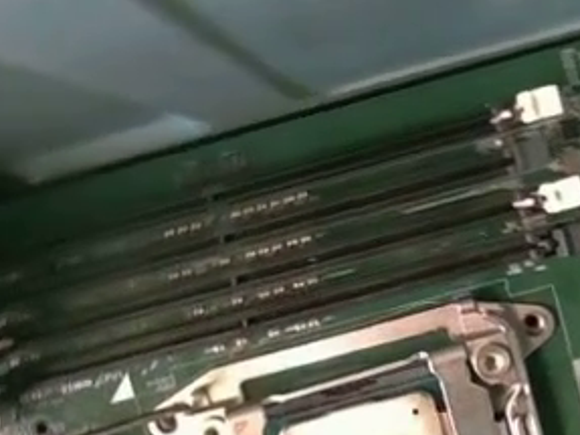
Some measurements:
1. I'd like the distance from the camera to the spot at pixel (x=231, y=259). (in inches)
The camera is 7.8 in from the spot at pixel (x=231, y=259).
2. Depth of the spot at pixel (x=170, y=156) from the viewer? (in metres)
Somewhere near 0.202 m.
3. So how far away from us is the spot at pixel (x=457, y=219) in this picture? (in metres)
0.186 m, roughly.
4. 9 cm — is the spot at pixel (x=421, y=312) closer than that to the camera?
Nope.
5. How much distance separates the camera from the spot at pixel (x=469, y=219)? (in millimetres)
Roughly 185 mm from the viewpoint.
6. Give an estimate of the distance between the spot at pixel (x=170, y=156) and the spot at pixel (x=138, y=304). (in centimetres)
Best guess: 3.7 cm.
